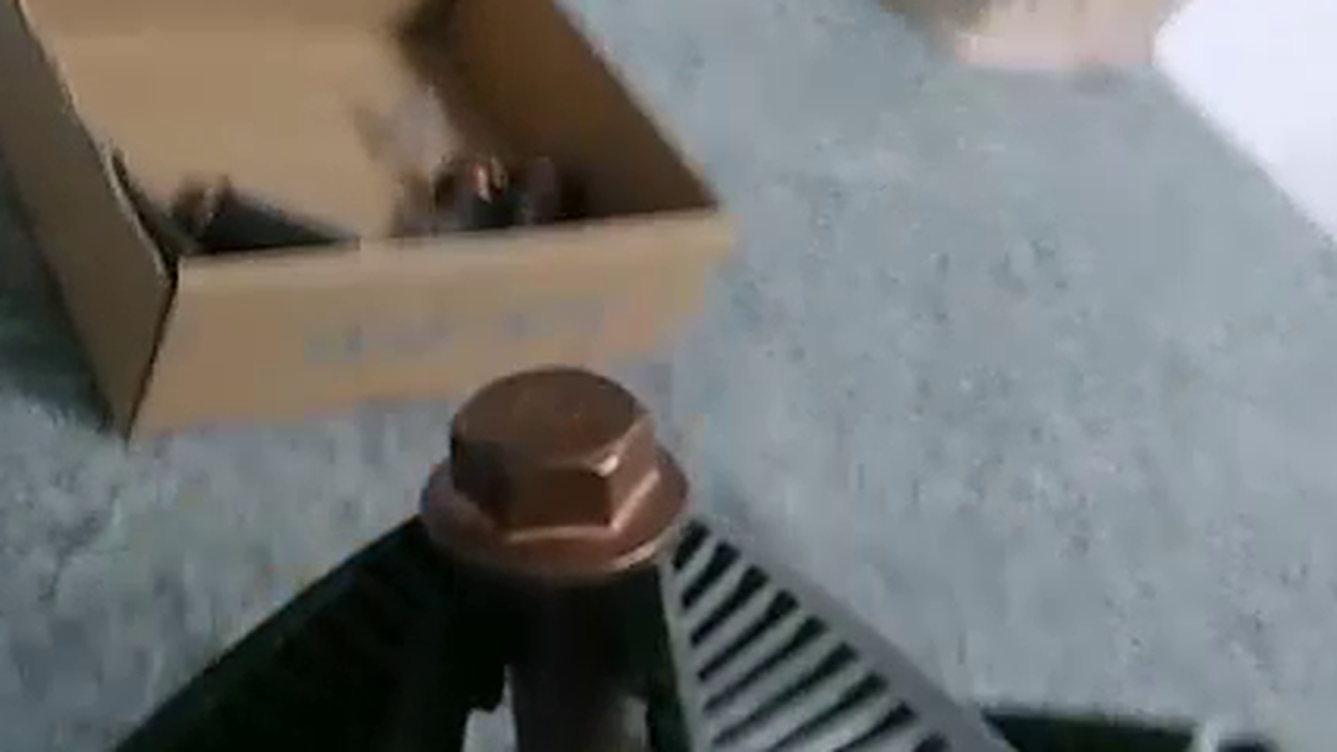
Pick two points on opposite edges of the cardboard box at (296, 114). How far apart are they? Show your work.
Actual span ≈ 16.6 cm
Edge pixels: (2, 148), (618, 78)
Apparent span = √((618 - 2)² + (148 - 78)²) = 620 px
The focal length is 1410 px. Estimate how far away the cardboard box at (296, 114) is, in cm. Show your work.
Depth = focal length × actual span / apparent span = 1410 × 16.6 / 620 = 37.8 cm
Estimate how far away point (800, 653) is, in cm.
10.1
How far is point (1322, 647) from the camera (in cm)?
41.0
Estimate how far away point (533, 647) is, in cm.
11.4
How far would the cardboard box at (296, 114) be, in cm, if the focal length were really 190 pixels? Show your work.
Depth = focal length × actual span / apparent span = 190 × 16.6 / 620 = 5.1 cm
